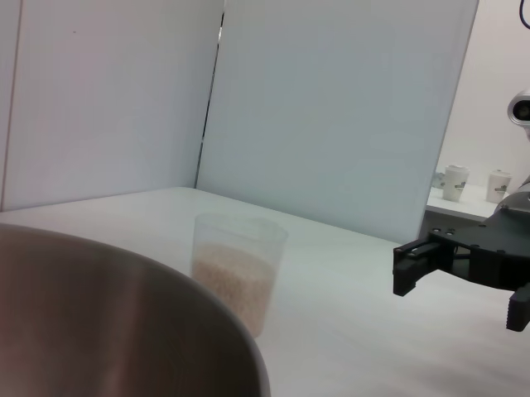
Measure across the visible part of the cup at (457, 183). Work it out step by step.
Actual size ≈ 6.8 cm
Edges: (445, 182), (464, 184)
Size in pixels = √((464 − 445)² + (184 − 182)²) = 19 px
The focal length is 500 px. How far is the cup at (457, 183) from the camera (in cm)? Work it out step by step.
Depth = focal length × actual size / size in pixels = 500 × 6.8 / 19 = 178.9 cm
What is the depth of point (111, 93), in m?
0.660
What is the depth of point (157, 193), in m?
0.791
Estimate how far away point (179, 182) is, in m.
0.861
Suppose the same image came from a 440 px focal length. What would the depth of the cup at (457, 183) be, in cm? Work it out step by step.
Depth = focal length × actual size / size in pixels = 440 × 6.8 / 19 = 157.5 cm
